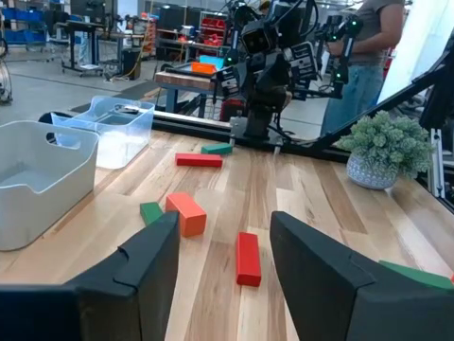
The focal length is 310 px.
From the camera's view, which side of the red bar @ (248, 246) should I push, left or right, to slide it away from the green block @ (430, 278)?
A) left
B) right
B) right
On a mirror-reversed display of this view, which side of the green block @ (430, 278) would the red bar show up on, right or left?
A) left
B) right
B) right
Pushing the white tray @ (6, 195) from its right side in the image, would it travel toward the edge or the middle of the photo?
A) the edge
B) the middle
A) the edge
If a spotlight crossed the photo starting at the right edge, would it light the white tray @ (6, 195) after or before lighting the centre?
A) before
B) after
B) after
